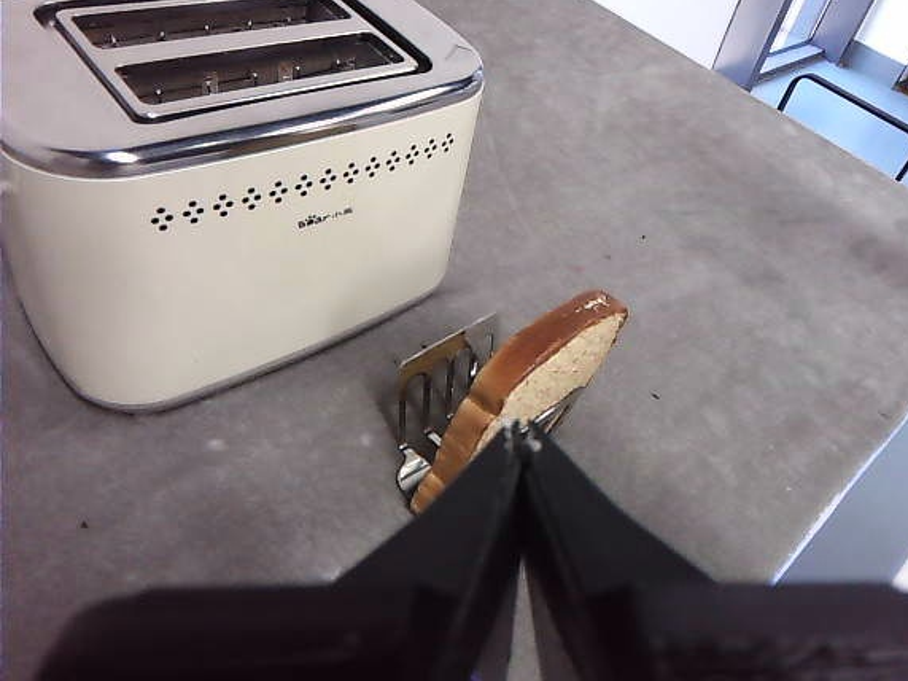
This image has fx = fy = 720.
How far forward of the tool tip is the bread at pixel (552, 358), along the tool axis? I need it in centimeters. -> 18.0cm
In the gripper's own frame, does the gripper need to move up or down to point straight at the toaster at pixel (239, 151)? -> up
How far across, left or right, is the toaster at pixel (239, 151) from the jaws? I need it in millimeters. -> left by 124mm
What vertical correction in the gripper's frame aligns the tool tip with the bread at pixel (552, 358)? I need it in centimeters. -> down by 6.7cm
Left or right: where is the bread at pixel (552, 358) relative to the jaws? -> right
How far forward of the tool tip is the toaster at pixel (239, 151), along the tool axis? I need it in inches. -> 8.2in
